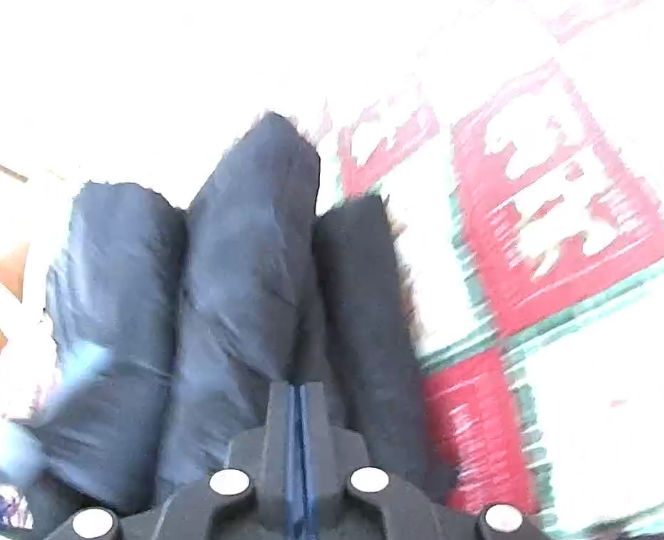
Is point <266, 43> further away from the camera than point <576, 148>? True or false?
true
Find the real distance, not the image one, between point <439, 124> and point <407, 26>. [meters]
0.164 m
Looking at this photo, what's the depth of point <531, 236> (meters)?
0.201 m
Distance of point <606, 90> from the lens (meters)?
0.193 m
